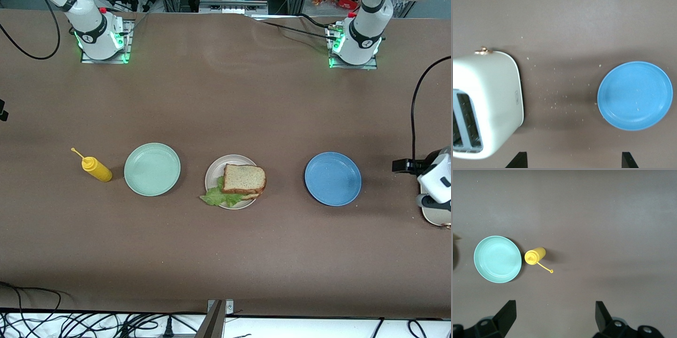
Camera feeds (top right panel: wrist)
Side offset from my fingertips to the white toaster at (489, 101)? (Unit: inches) left by 7.4 in
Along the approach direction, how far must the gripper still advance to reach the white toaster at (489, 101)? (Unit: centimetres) 16.8 cm
